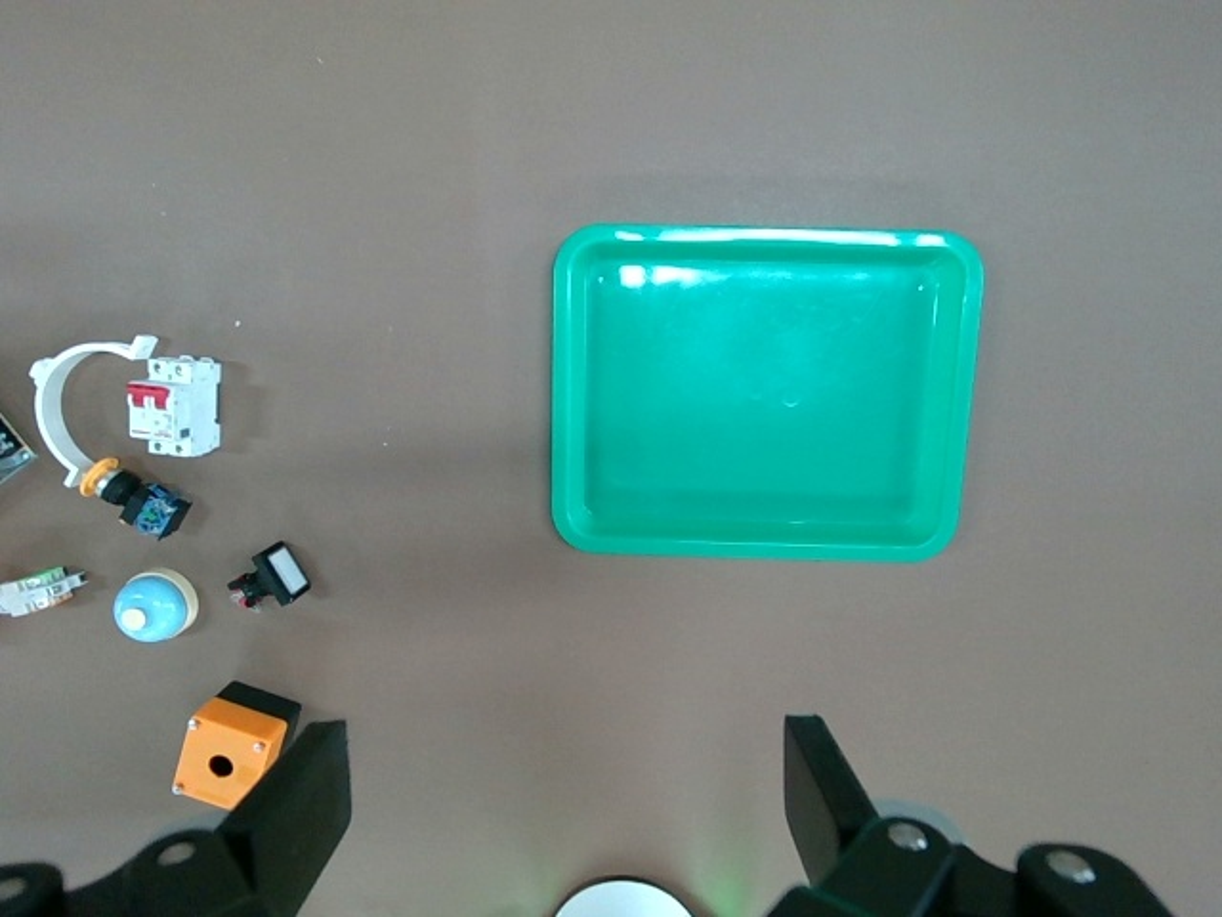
Prompt: the green tray located at (760, 386), width
[cm] Use a full sentence.
Response: The span of the green tray located at (760, 386) from edge to edge is 33.2 centimetres.

Prompt: What's the camera depth reading for the green tray located at (760, 386)? [cm] Use a full sentence.
Response: The range from the camera to the green tray located at (760, 386) is 61.2 centimetres.

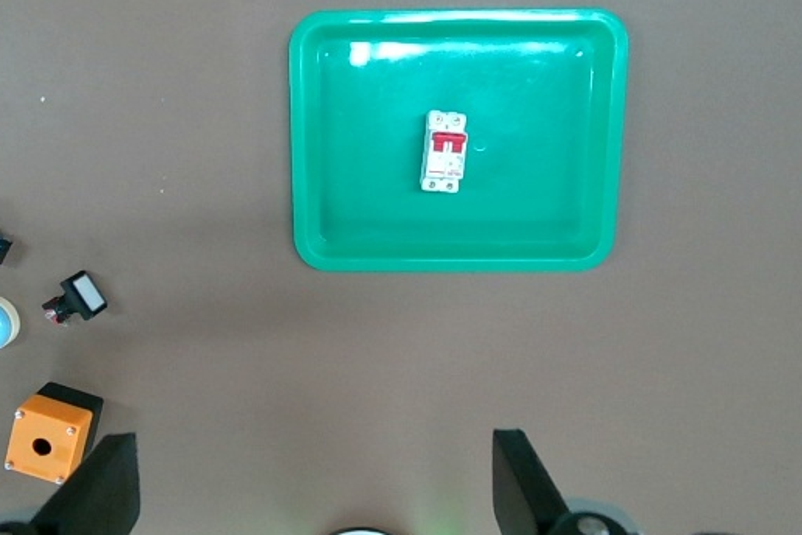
Prompt: What's the camera depth reading for the green tray located at (535, 80)? [cm] Use a full sentence.
Response: The range from the camera to the green tray located at (535, 80) is 61.5 centimetres.

